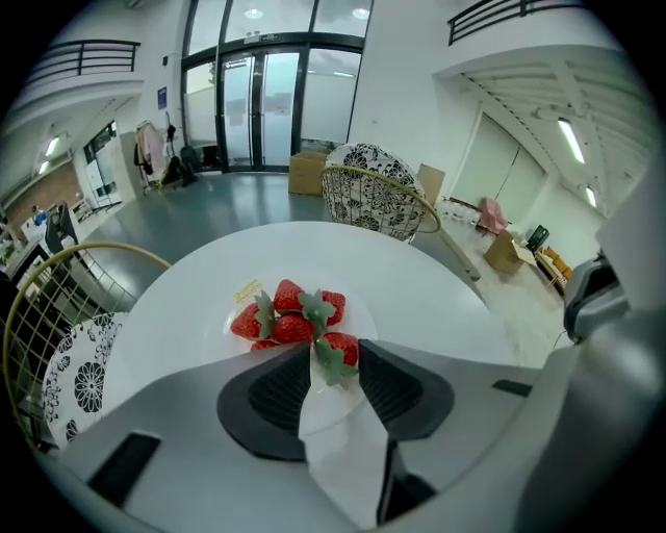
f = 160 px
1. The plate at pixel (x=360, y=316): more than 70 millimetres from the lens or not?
yes
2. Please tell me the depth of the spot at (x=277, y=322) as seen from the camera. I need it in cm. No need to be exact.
approximately 11 centimetres
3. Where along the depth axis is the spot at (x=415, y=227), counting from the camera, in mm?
approximately 485 millimetres
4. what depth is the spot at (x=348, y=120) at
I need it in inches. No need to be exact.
approximately 88 inches
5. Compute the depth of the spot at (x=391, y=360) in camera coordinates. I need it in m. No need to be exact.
approximately 0.08 metres
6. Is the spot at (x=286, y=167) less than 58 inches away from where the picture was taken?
no
